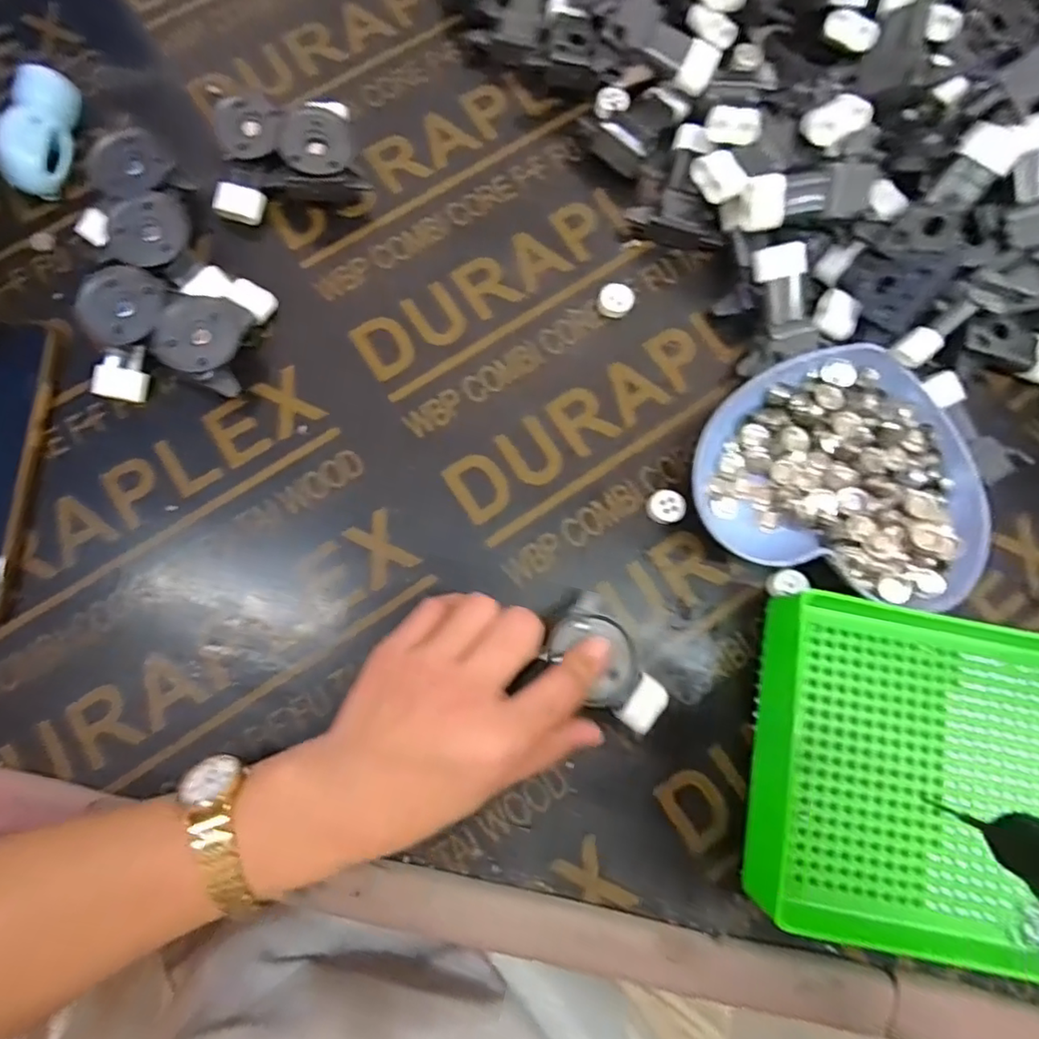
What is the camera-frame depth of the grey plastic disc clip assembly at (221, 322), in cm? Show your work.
Opposite edges: (241, 277), (193, 380)
True size parallel to the image plane: about 6.1 cm
Size in pixels = sqrt((241 - 193)^2 + (380 - 277)^2) = 114 px
Focal length: about 590 px
Distance from the camera = focal length * true size / size in pixels = 590 * 6.1 / 114 = 31.6 cm
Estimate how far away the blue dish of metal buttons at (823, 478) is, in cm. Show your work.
Opposite edges: (690, 491), (987, 491)
True size parallel to the image plane: about 15.8 cm
Size in pixels = 987 - 690 = 297 px
Distance from the camera = focal length * true size / size in pixels = 590 * 15.8 / 297 = 31.4 cm
